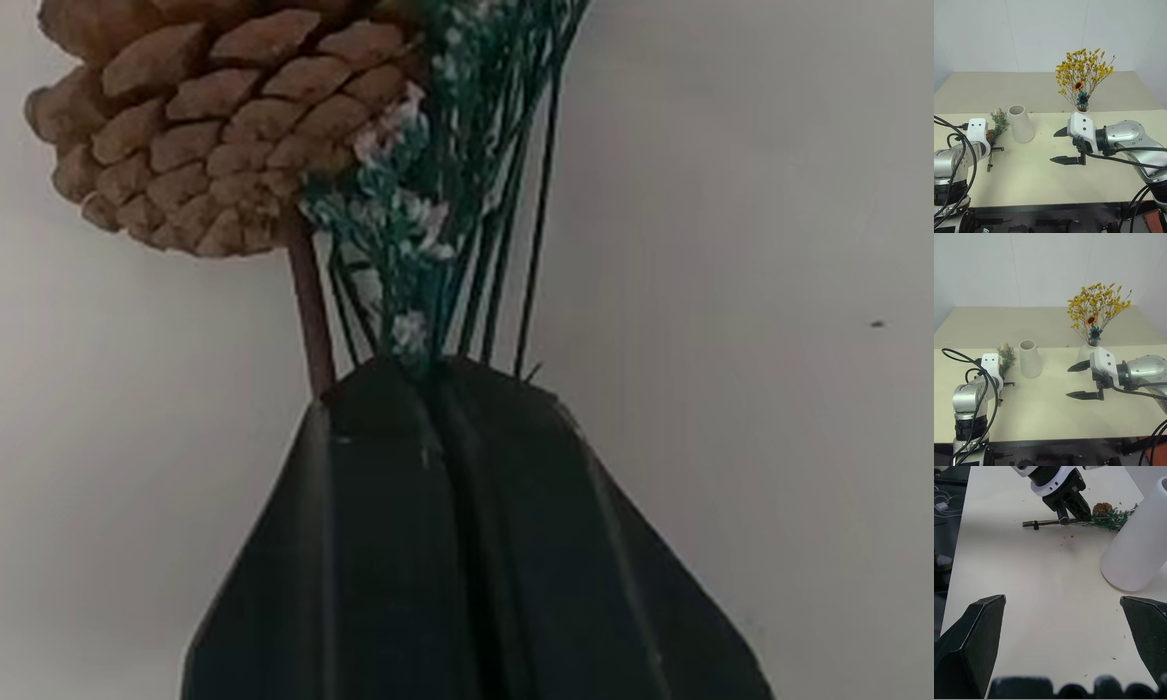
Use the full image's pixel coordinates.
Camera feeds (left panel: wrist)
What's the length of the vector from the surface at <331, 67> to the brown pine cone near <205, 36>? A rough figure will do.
1 centimetre.

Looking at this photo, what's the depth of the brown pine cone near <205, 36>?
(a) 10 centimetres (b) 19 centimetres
(a) 10 centimetres

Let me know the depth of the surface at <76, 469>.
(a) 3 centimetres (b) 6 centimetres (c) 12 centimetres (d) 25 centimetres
(c) 12 centimetres

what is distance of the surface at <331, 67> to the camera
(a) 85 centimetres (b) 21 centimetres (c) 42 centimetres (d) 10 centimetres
(d) 10 centimetres

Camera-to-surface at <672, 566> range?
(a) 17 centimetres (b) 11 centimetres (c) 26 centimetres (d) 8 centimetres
(d) 8 centimetres

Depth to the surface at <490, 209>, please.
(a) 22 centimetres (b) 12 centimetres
(b) 12 centimetres

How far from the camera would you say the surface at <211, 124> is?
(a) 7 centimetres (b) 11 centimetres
(b) 11 centimetres

